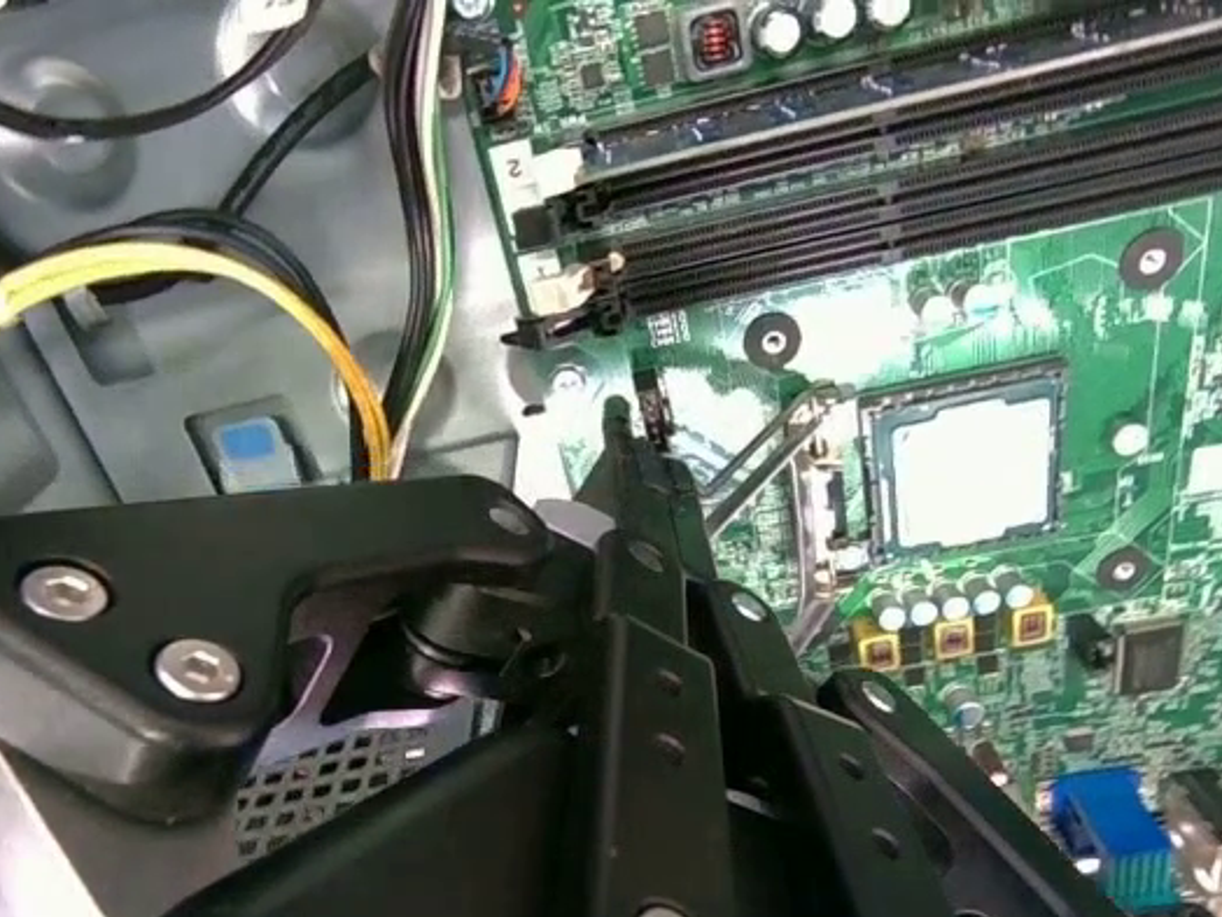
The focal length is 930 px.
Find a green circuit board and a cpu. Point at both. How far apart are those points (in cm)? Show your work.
Green circuit board: pixel (1204, 304), depth: about 18.6 cm
Cpu: pixel (964, 463), depth: about 19.9 cm
Difference across the image: about 5.4 cm
Depth difference = 19.9 - 18.6 = 1.3 cm
Straight-line distance = sqrt(difference across the image^2 + depth difference^2) = sqrt(5.4^2 + 1.3^2) = 5.6 cm
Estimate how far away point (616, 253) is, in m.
0.177
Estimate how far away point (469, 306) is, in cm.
19.8
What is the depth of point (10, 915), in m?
0.078
